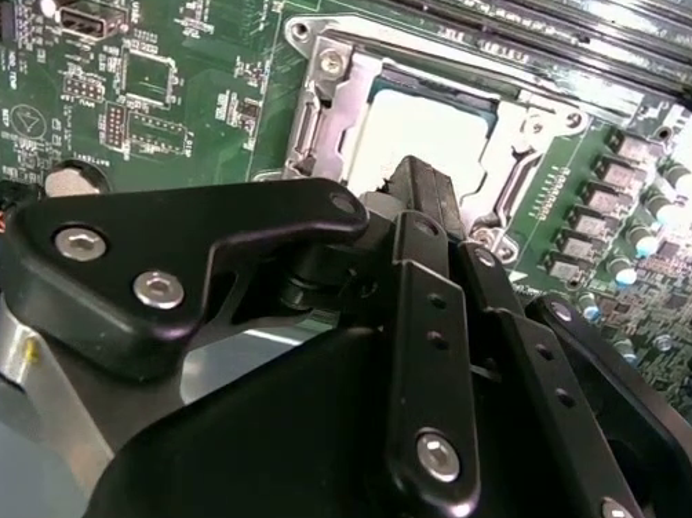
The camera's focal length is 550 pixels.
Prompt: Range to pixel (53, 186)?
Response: 20.3 cm

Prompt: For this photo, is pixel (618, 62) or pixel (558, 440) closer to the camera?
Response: pixel (558, 440)

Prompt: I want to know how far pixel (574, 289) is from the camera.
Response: 21.8 cm

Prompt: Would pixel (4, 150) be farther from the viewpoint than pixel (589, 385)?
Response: yes

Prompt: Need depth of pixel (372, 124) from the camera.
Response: 17.7 cm

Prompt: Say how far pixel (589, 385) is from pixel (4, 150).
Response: 20.9 cm

